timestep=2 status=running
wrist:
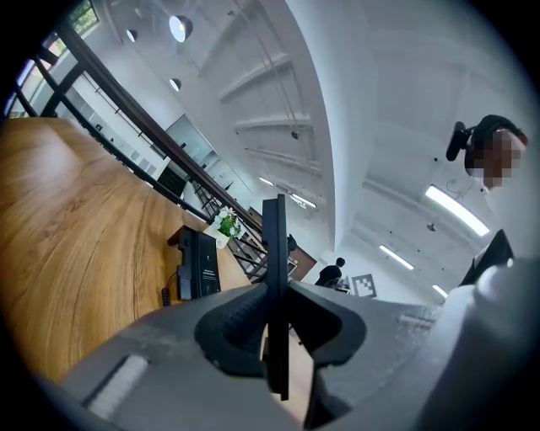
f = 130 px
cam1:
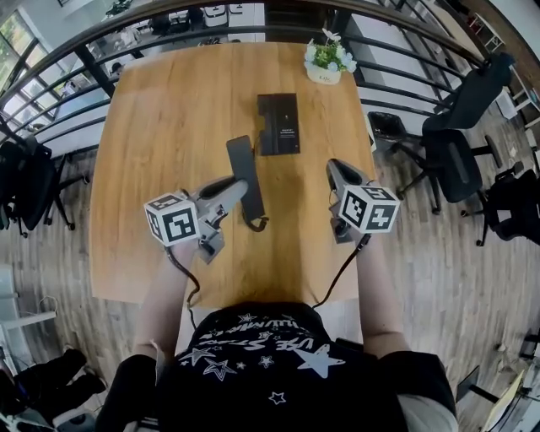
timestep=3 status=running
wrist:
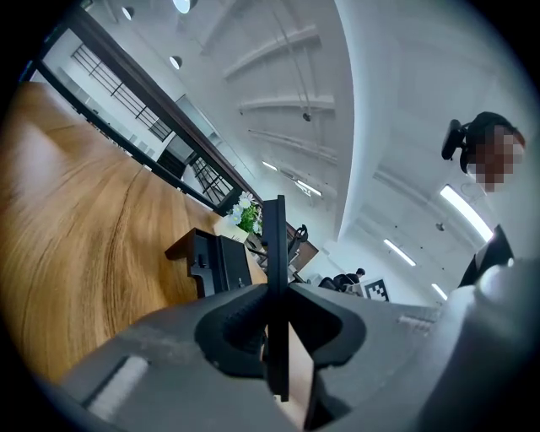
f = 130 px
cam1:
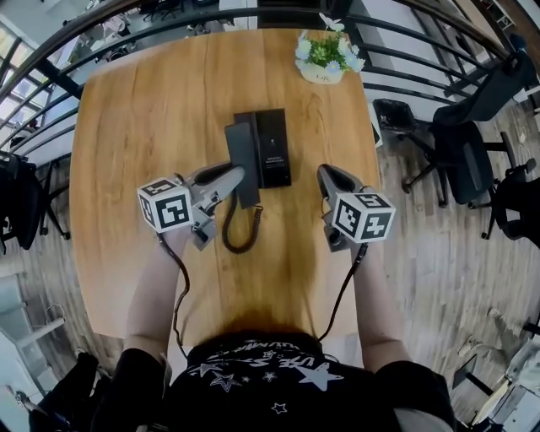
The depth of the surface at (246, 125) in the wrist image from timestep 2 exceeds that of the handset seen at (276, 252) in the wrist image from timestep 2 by twelve feet.
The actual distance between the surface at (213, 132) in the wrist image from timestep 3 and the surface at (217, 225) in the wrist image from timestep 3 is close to seventeen feet.
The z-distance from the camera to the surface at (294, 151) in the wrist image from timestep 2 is eleven feet.
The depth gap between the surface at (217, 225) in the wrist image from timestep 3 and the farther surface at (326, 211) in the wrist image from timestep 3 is fifteen feet.
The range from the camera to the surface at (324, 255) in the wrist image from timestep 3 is fifteen feet.
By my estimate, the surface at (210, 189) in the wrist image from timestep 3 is eleven feet from the camera.
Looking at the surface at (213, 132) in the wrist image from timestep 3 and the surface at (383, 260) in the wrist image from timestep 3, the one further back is the surface at (213, 132) in the wrist image from timestep 3.
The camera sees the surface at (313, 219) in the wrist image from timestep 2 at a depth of eighteen feet.
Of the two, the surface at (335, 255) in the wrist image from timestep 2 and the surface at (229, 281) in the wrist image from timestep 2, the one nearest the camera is the surface at (229, 281) in the wrist image from timestep 2.
